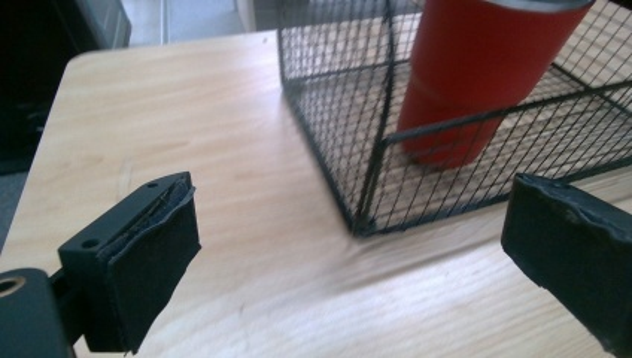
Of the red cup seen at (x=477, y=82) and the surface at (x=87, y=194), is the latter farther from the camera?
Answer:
Yes.
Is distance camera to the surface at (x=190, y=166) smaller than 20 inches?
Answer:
Yes.
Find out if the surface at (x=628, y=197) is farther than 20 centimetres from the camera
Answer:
Yes.
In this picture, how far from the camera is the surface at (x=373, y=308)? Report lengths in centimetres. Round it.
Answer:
20 centimetres, roughly.
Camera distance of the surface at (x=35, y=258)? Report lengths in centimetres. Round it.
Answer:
I'd say 21 centimetres.
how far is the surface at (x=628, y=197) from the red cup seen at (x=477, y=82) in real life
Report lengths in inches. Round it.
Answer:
Close to 7 inches.
